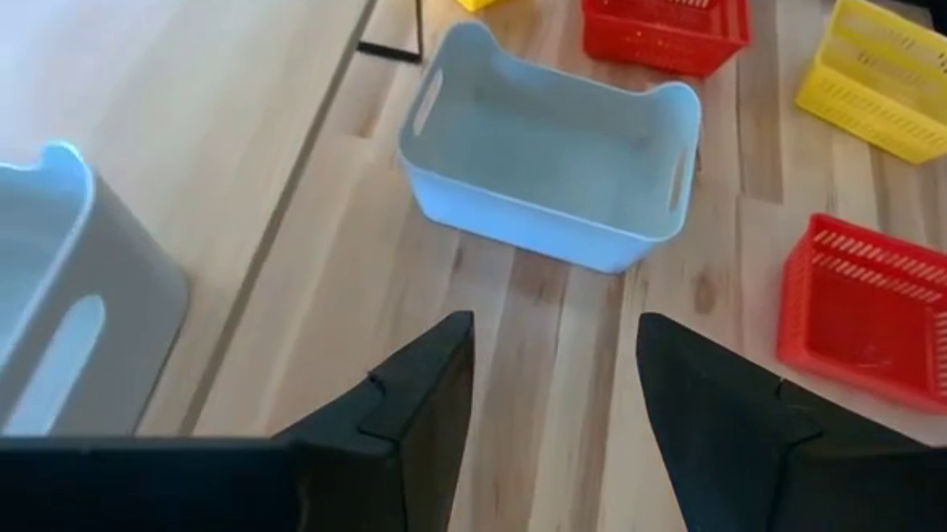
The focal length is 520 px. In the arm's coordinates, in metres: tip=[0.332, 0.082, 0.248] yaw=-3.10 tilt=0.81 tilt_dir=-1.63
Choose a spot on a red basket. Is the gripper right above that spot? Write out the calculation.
Red basket: pixel (897, 314)
Where the gripper would land: (494, 448)
Offset right in the image ≈ 0.327 m
Offset up in the image ≈ 0.104 m
Image right, in the arm's axes = (cos(yaw), sin(yaw)) = (cos(-3.10), sin(-3.10)) = (-0.999, -0.042)
Image up, in the arm's axes = (-sin(yaw), cos(yaw)) = (0.042, -0.999)
Move = offset right × image right + offset up × image up = 0.327 × (-0.999, -0.042) + 0.104 × (0.042, -0.999) = (-0.322, -0.118) m
Goal = tip + move = (0.332, 0.082) + (-0.322, -0.118) = (0.010, -0.036) m
Distance to move = √((-0.322)² + (-0.118)²) = 0.343 m
Lined up (within 0.02 m)? 0.343 ≥ 0.02, so no
